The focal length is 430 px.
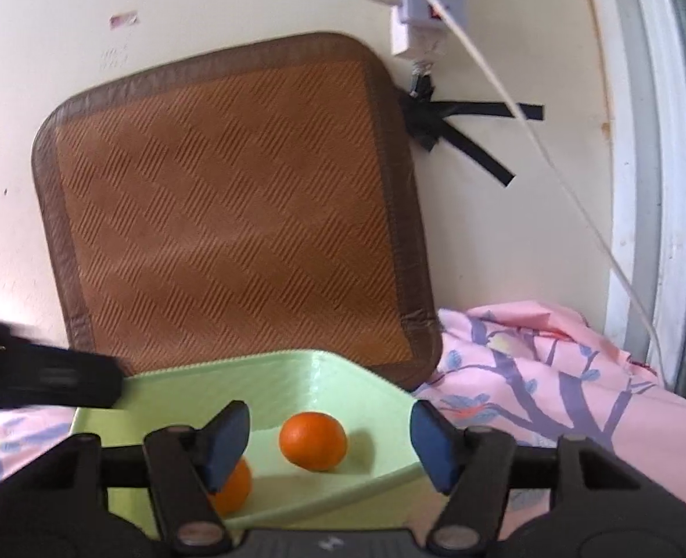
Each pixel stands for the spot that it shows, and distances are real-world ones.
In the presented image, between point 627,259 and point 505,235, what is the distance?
16.3cm

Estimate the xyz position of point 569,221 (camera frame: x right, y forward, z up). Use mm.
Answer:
(262, 451, 69)

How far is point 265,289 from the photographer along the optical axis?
0.405 meters

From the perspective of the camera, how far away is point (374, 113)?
0.390 m

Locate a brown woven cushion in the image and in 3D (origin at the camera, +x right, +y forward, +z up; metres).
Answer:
[233, 214], at (-0.102, 0.395, 0.061)

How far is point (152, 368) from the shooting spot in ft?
1.283

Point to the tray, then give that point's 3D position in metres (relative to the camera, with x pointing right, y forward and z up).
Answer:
[373,394], at (0.018, 0.246, -0.067)

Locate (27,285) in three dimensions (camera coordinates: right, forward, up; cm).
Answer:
(-35.9, 40.1, -0.2)

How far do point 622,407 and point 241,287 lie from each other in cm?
34.7

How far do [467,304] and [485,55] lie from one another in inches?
10.84

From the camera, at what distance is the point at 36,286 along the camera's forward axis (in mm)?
402

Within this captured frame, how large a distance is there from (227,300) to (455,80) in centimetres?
32.3

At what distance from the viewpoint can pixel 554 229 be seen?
45.0 centimetres

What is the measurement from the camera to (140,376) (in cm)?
25.8

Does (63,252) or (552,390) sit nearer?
(552,390)

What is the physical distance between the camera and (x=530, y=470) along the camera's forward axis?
78 mm

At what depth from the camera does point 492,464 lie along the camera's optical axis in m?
0.076

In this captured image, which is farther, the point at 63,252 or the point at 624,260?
the point at 624,260

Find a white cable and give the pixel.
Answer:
(541, 150)

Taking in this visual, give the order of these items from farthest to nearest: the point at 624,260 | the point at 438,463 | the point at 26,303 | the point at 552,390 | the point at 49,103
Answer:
1. the point at 624,260
2. the point at 26,303
3. the point at 49,103
4. the point at 552,390
5. the point at 438,463
